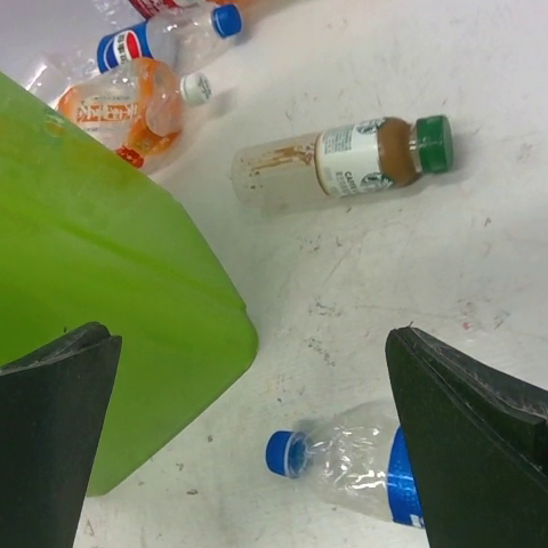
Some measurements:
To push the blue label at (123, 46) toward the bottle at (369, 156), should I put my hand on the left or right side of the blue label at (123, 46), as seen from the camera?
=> left
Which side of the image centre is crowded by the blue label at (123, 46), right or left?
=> left
